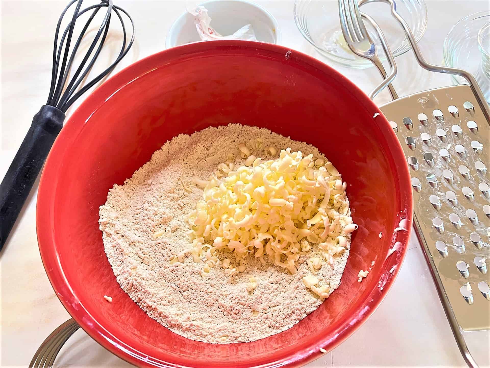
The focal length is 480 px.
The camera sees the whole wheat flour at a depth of 40.2 cm.
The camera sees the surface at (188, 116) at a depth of 42.8 cm.
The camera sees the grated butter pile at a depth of 37.6 cm.
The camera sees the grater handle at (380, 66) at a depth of 43.8 cm.
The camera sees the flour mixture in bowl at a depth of 37.7 cm.
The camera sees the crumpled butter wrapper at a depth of 50.4 cm.
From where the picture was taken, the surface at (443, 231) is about 38.4 cm away.
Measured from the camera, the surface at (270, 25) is 50.0 cm away.
